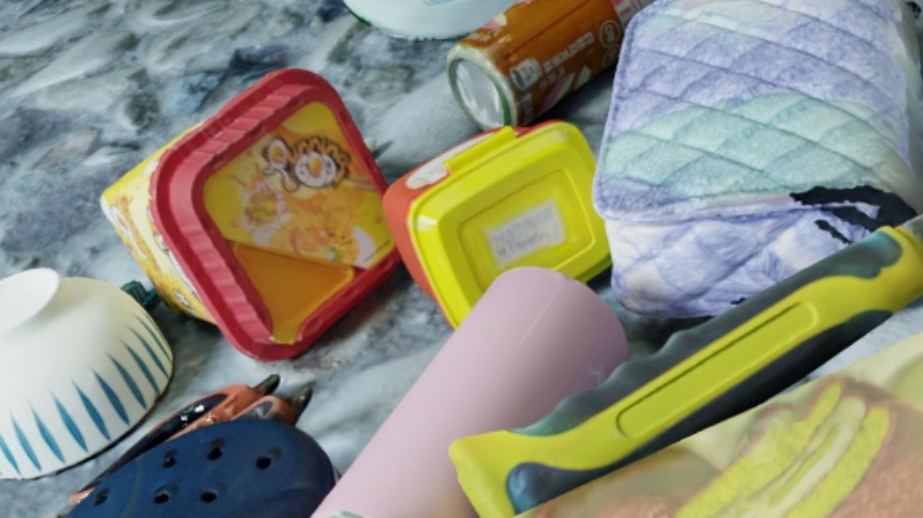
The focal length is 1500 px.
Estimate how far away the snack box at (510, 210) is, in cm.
68.6
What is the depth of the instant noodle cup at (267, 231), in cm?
74.7
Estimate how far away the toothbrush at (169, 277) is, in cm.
83.3
